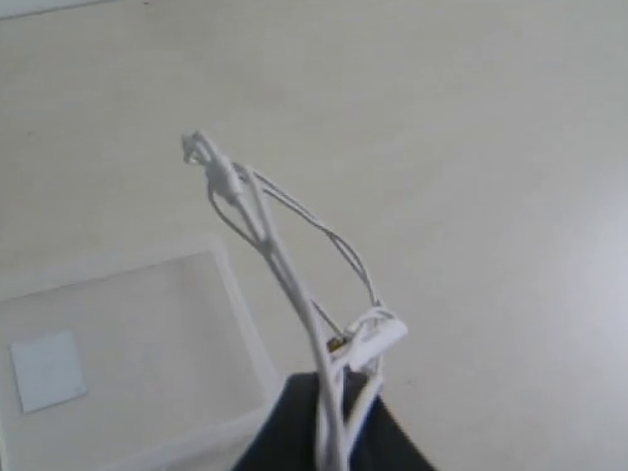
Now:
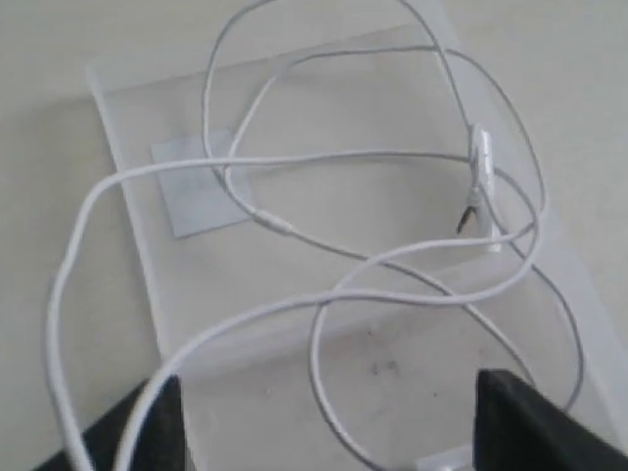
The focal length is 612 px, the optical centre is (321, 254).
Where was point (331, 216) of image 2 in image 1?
[141, 391]
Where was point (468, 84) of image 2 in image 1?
[246, 294]
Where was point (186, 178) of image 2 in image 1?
[36, 367]
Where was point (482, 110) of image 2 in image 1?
[254, 312]
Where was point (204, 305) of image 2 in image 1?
[41, 462]
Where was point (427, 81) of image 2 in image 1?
[217, 292]
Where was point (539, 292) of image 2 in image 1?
hidden
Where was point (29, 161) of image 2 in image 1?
out of view
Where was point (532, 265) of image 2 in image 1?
hidden
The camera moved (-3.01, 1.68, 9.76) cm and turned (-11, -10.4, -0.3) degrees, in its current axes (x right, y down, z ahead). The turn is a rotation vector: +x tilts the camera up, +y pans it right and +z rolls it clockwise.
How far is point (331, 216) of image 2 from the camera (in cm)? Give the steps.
Same point in image 1: (141, 391)
Lens distortion: small
Corrected for the turn = (141, 391) rotated by (11, 10.4, 0.3) degrees = (259, 268)
Parallax in x = 259 − 331 = -72 px
Pixels from centre = 259 − 321 = -62 px
Depth = (focal length × move right − pixels from centre × move ahead) / parallax = (612 × (-3.01) − (-62) × 9.76) / (-72) = (-1842.12 − (-605.12)) / (-72) = -1237 / (-72) = 17.2 cm
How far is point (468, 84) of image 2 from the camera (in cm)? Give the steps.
Same point in image 1: (246, 294)
Lens distortion: small
Corrected for the turn = (246, 294) rotated by (11, 10.4, 0.3) degrees = (358, 176)
Parallax in x = 358 − 468 = -110 px
Pixels from centre = 358 − 321 = 37 px
Depth = (focal length × move right − pixels from centre × move ahead) / parallax = (612 × (-3.01) − 37 × 9.76) / (-110) = (-1842.12 − 361.12) / (-110) = -2203.24 / (-110) = 20.0 cm
